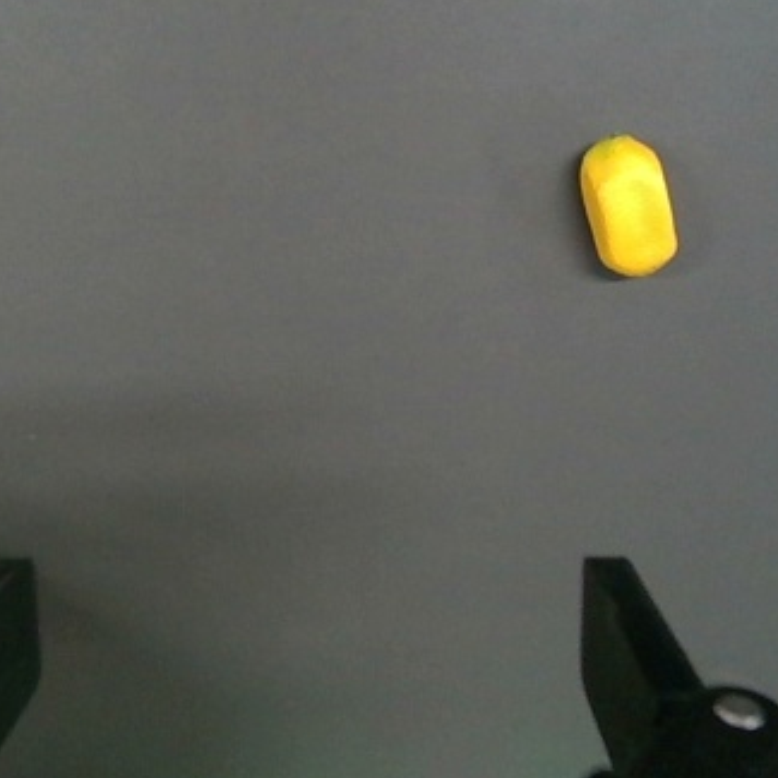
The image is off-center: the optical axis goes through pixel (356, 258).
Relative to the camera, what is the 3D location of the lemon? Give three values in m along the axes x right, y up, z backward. (0.153, 0.028, -0.514)
